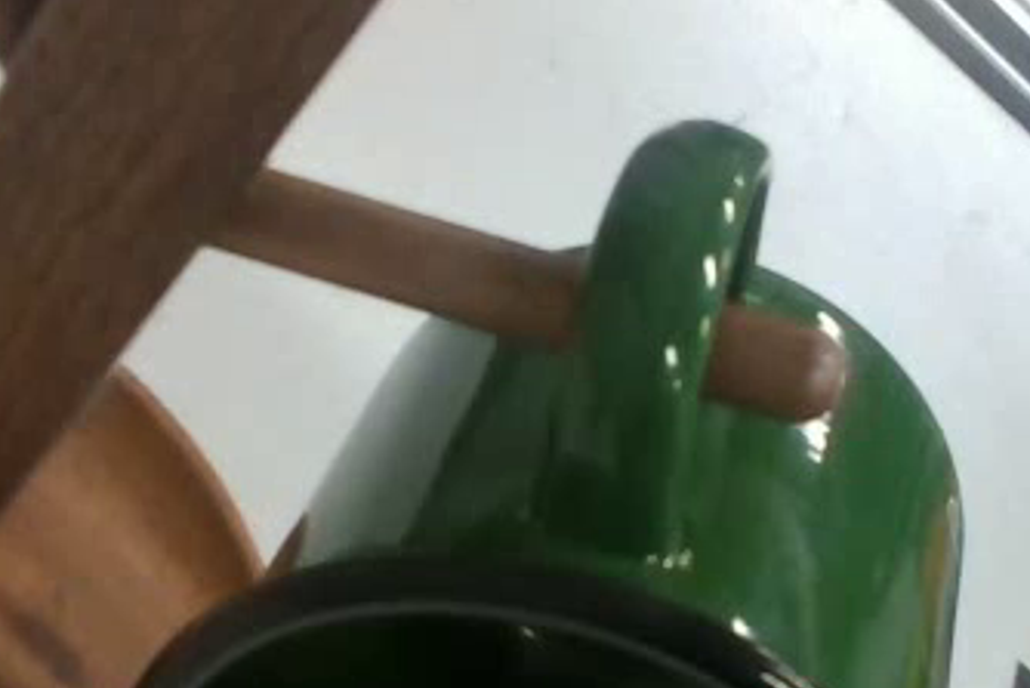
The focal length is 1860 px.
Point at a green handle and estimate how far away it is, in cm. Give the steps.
Location: (670, 260)
Edge pixels: (575, 317), (707, 349)
Size in pixels = sqrt((707 - 575)**2 + (349 - 317)**2) = 136 px
Real size ~ 1.1 cm
Depth = focal length * real size / size in pixels = 1860 * 1.1 / 136 = 15.0 cm
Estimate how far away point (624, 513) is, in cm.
15.0
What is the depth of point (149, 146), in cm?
17.7
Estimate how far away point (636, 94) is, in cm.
49.3
